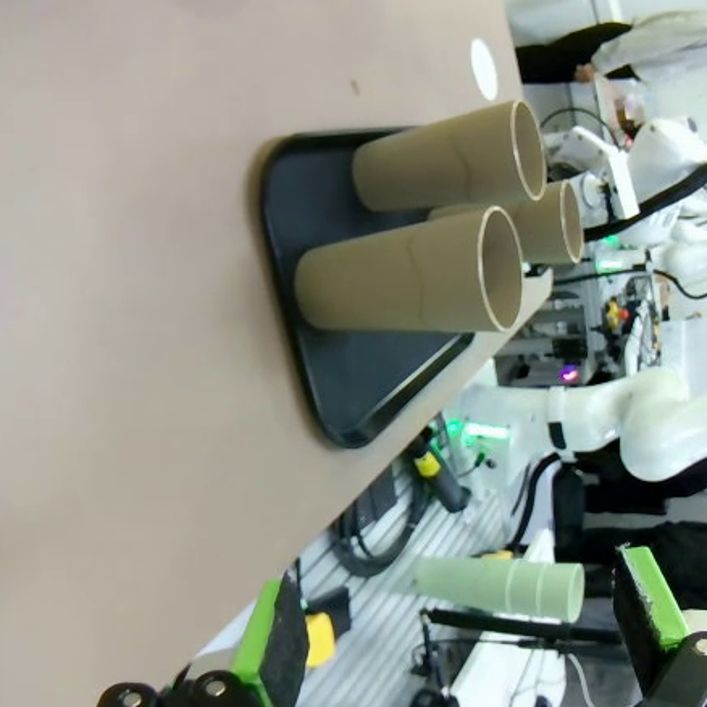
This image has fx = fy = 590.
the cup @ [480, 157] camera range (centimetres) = 44
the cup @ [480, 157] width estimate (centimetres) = 7
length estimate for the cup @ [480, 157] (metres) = 0.17
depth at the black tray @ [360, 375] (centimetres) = 52
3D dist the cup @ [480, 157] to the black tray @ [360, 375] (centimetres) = 21
